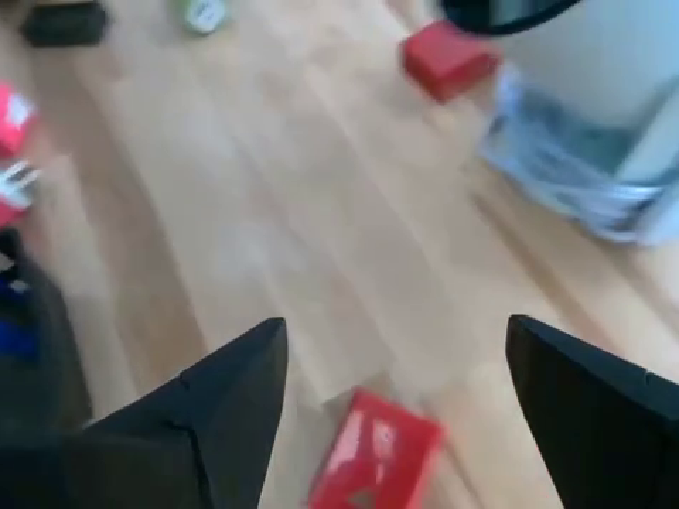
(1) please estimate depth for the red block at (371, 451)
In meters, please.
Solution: approx. 0.196m
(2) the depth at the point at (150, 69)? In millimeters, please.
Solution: approx. 357mm
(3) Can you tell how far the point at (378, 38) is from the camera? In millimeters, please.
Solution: approx. 340mm
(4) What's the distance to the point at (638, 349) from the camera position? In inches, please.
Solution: approx. 8.8in
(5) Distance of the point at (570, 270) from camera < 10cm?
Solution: no
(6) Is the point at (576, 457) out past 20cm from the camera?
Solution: no
